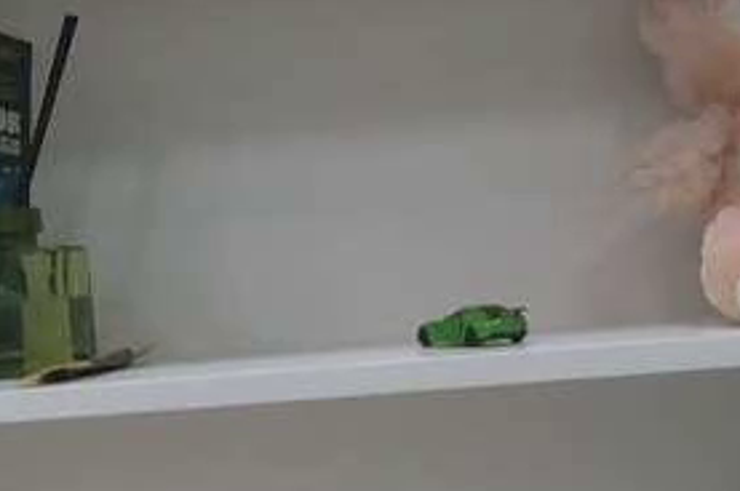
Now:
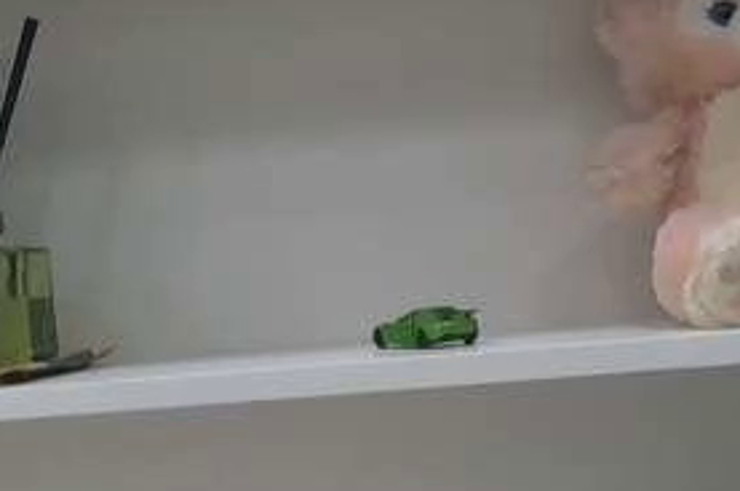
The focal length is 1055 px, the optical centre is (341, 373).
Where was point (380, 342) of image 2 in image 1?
[425, 341]
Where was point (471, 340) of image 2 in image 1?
[519, 338]
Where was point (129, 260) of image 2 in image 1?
[165, 258]
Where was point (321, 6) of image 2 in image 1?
[359, 4]
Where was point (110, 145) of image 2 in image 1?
[146, 143]
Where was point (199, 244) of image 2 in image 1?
[235, 242]
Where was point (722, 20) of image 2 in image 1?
out of view
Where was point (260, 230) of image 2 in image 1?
[297, 229]
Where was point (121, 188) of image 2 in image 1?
[157, 186]
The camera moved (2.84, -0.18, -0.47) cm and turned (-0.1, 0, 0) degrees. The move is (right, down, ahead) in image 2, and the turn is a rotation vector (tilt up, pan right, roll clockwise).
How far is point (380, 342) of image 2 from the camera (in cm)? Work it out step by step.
Same point in image 1: (425, 341)
Lens distortion: small
With the camera's turn undone = (425, 341) rotated by (0.1, 0, 0) degrees = (425, 339)
Shift in x = 425 - 380 = 45 px
Pixels from centre = 425 - 341 = 84 px
Depth = (focal length · move right - pixels from centre · move ahead) / shift = (1055 · 2.84 - 84 · (-0.47)) / 45 = (2996.2 - (-39.48)) / 45 = 3035.68 / 45 = 67.5 cm
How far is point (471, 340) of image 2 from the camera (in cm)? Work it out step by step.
Same point in image 1: (519, 338)
Lens distortion: small
With the camera's turn undone = (519, 338) rotated by (0.1, 0, 0) degrees = (519, 336)
Shift in x = 519 - 471 = 48 px
Pixels from centre = 519 - 341 = 178 px
Depth = (focal length · move right - pixels from centre · move ahead) / shift = (1055 · 2.84 - 178 · (-0.47)) / 48 = (2996.2 - (-83.66)) / 48 = 3079.86 / 48 = 64.2 cm
